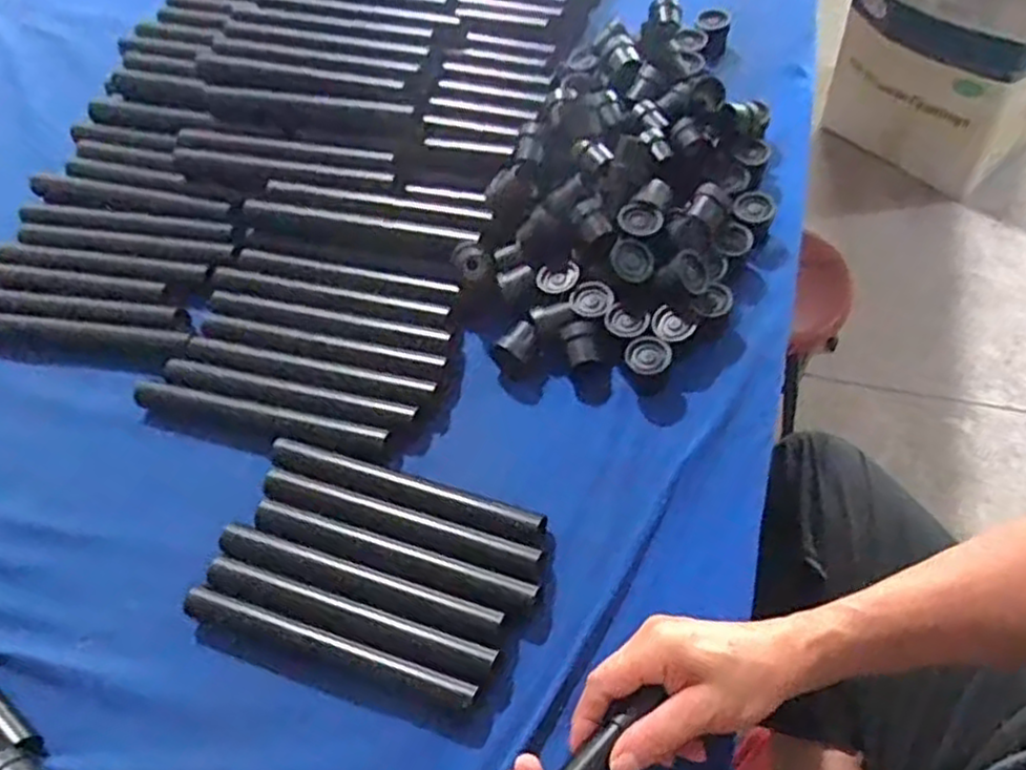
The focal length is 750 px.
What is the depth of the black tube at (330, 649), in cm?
50.5
